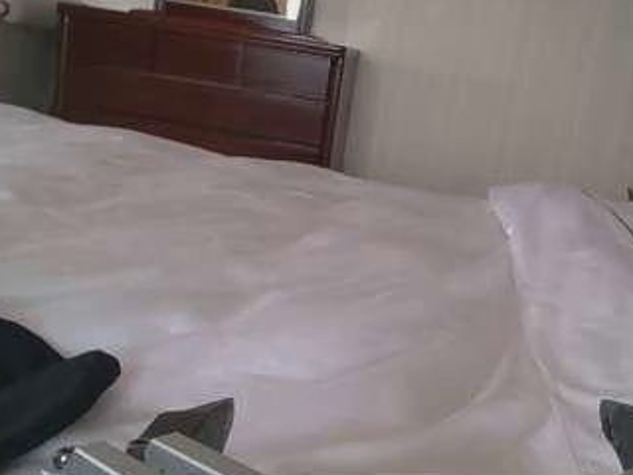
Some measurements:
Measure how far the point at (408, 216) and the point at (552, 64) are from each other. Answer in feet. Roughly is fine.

around 8 ft

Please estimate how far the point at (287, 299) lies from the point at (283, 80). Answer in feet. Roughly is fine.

around 8 ft

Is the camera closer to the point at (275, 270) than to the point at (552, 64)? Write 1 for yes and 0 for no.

1

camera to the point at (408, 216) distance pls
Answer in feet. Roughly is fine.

around 4 ft

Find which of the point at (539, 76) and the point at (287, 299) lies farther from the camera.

the point at (539, 76)

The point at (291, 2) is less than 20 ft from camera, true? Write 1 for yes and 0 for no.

1

